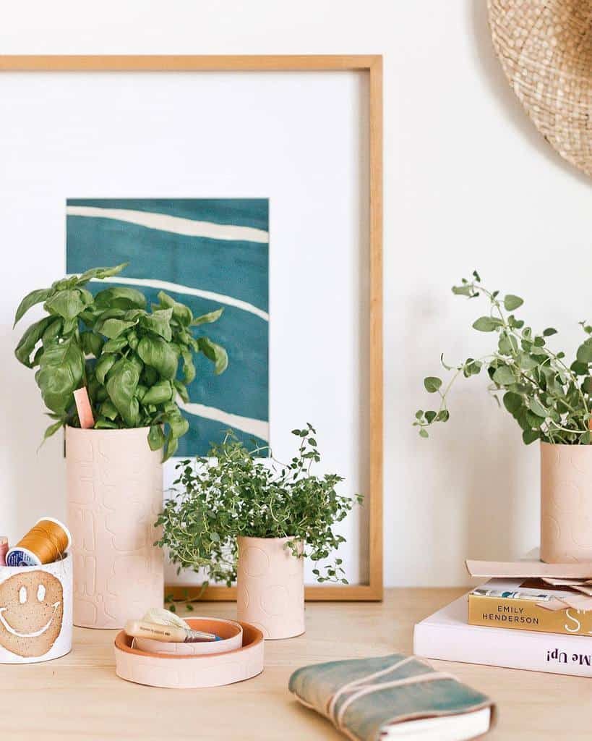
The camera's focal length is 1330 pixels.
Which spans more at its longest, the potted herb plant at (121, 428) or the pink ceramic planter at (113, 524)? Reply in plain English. The potted herb plant is the larger one.
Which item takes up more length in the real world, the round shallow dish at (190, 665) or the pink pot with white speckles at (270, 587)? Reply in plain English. The round shallow dish is the larger one.
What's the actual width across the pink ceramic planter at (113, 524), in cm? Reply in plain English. Best guess: 7.6 cm.
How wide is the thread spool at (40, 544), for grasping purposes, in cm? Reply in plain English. Approximately 3.4 cm.
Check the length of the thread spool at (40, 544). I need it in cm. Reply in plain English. I'd guess 6.0 cm.
